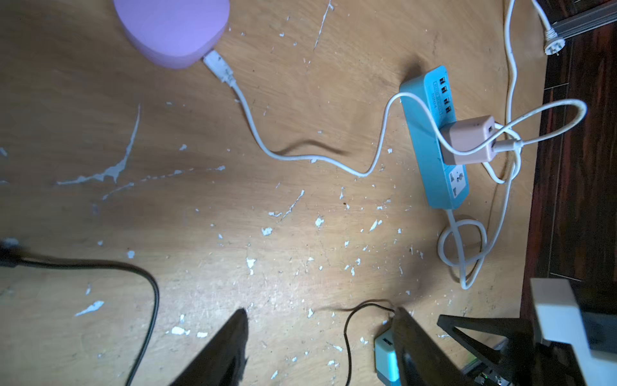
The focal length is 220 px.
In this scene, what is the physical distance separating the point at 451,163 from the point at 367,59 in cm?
14.1

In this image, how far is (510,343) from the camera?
20.4 cm

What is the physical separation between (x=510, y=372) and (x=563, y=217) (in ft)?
1.83

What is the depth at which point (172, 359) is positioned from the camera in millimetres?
142

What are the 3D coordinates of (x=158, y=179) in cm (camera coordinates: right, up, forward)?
(-9.7, 0.9, 13.3)

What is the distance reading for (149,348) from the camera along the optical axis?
13.5 cm

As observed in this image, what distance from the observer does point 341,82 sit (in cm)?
20.5

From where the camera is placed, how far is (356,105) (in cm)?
21.6

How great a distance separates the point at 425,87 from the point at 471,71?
0.19m

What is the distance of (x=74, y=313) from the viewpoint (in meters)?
0.12

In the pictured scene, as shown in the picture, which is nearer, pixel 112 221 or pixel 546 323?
pixel 112 221

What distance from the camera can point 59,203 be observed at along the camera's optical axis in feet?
0.36

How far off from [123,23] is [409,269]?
32.3cm

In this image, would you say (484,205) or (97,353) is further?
(484,205)

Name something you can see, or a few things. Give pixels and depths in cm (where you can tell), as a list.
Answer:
- white cable [300,158]
- pink adapter [468,140]: 22.0 cm
- blue power strip [431,160]: 26.0 cm

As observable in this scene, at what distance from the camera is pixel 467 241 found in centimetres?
36.5

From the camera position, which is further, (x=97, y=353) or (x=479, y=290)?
(x=479, y=290)

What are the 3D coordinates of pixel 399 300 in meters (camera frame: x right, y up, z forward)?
(0.105, -0.123, 0.272)
